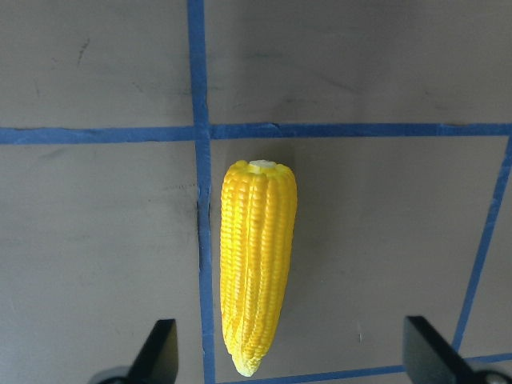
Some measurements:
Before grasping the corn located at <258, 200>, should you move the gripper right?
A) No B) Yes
A) No
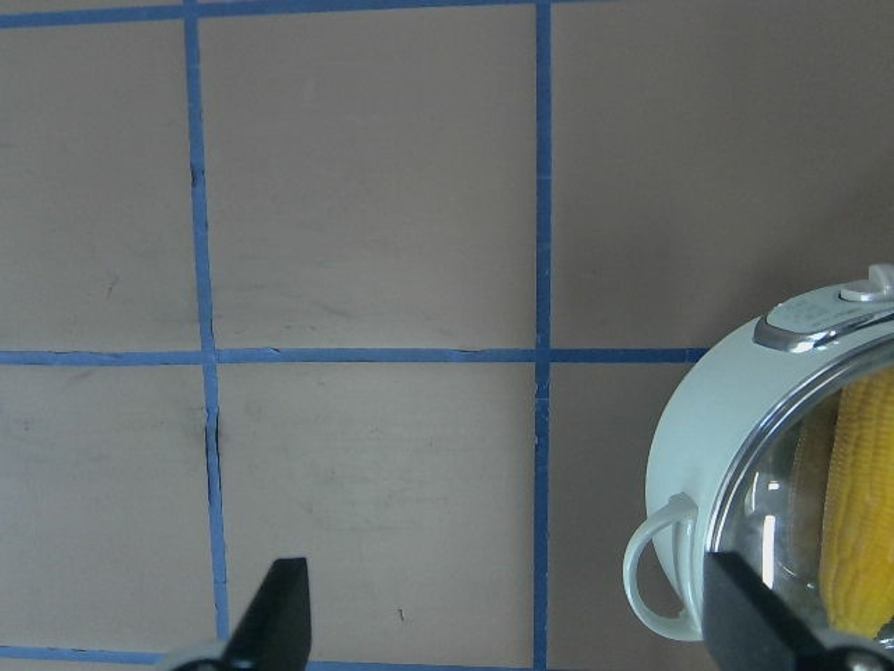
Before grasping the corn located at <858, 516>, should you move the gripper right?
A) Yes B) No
A) Yes
